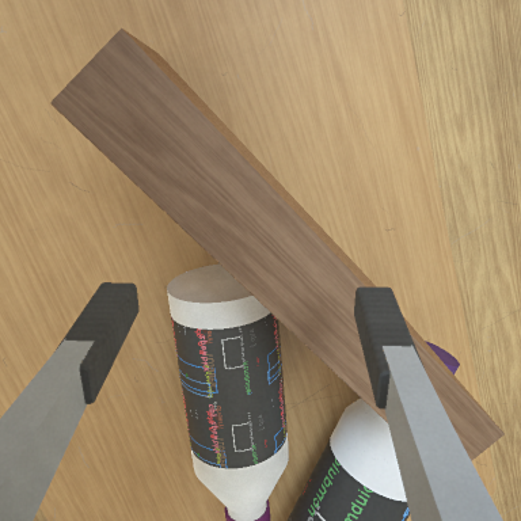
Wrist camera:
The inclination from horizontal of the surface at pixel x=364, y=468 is 42°.
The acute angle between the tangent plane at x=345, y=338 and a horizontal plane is 0°.
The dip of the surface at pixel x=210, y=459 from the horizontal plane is 36°.
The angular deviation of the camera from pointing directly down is 19°.
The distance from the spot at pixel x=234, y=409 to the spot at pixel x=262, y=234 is 0.14 m.
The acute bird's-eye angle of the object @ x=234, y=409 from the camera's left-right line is 85°.
